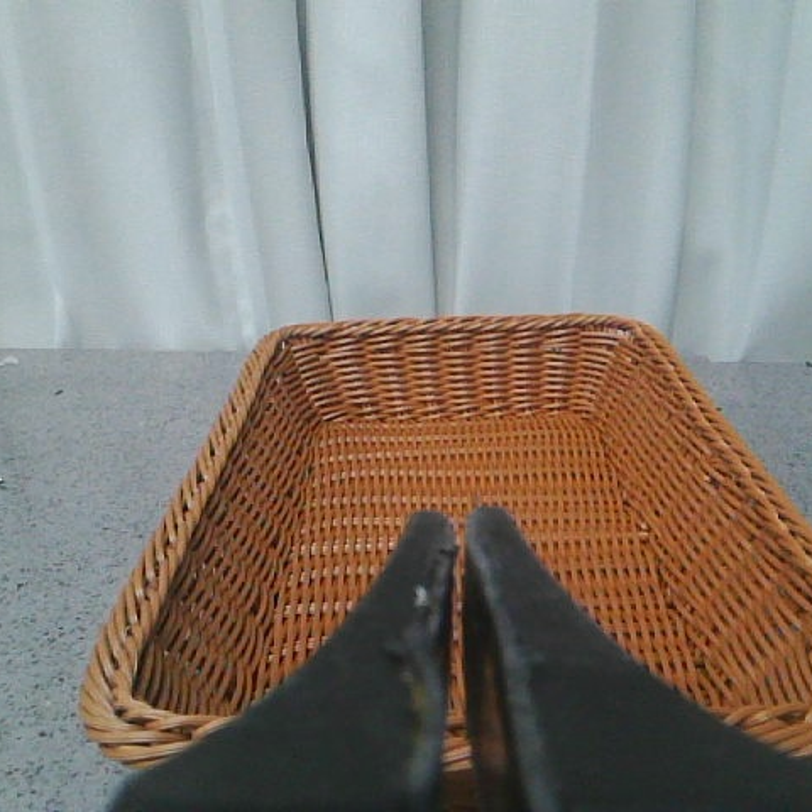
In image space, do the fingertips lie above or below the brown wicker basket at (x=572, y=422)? Below.
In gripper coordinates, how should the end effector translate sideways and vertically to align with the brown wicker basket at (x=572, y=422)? Right: 77 mm / down: 135 mm.
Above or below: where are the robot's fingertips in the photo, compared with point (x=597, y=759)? Above.
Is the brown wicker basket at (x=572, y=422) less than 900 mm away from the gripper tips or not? Yes.
